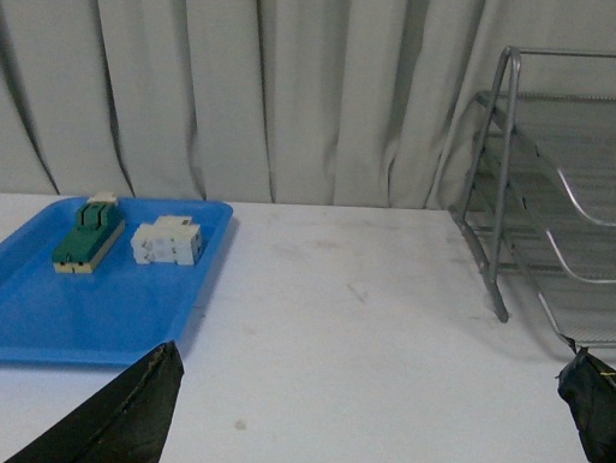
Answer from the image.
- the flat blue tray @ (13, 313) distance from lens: 0.528 metres
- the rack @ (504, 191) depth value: 0.519 metres
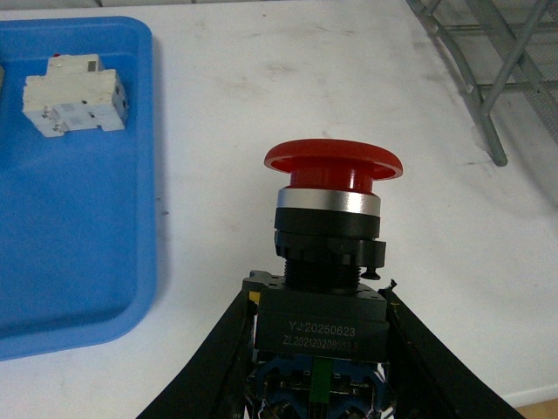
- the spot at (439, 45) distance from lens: 0.435 metres
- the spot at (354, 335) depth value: 0.080 metres
